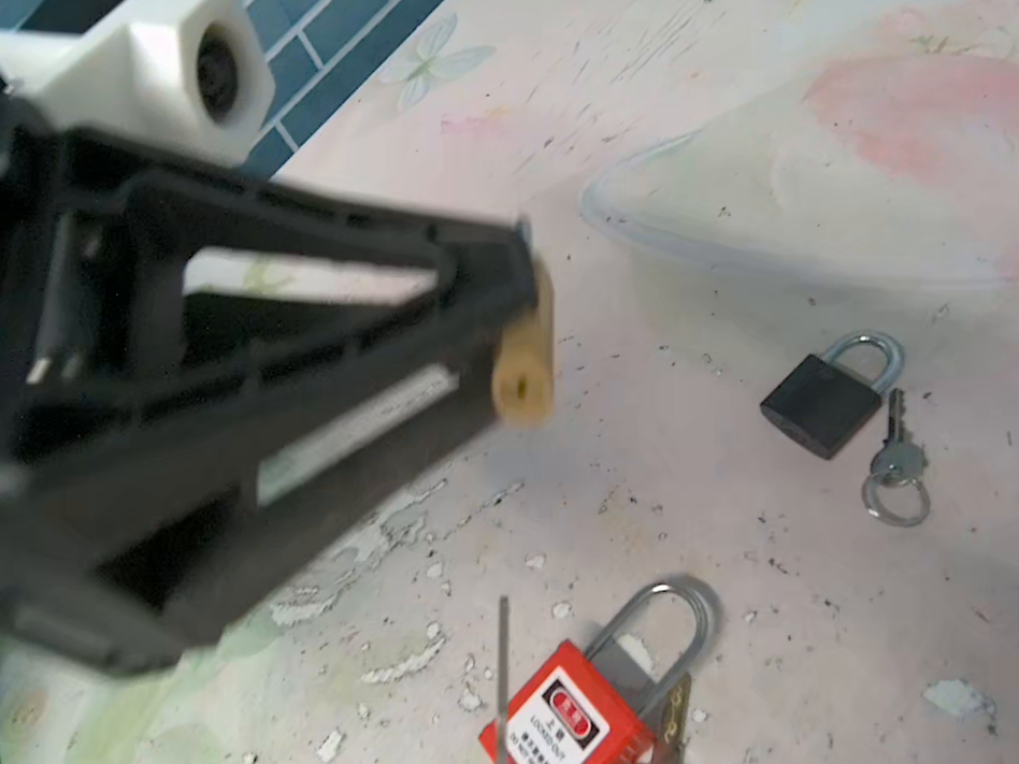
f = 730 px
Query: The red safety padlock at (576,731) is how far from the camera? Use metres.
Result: 0.238 m.
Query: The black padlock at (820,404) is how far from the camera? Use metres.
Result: 0.271 m.
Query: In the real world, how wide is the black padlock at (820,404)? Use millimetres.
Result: Just about 31 mm.
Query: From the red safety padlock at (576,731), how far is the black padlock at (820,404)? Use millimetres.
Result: Close to 142 mm.
